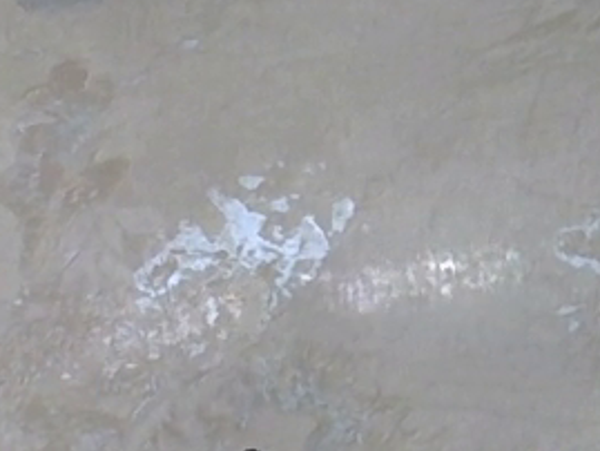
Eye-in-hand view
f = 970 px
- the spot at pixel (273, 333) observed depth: 13 inches
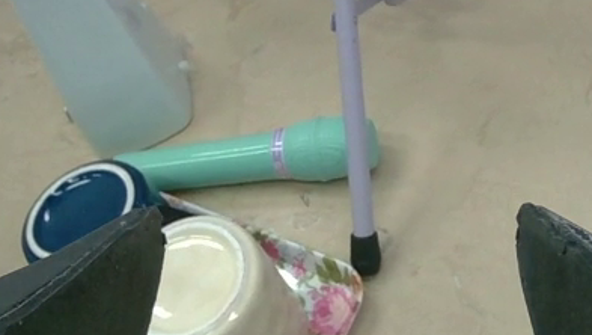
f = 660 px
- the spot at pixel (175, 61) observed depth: 22 inches
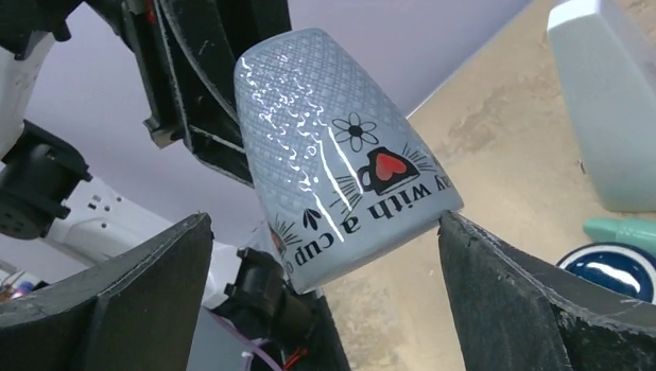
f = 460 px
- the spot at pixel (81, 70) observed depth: 26 inches
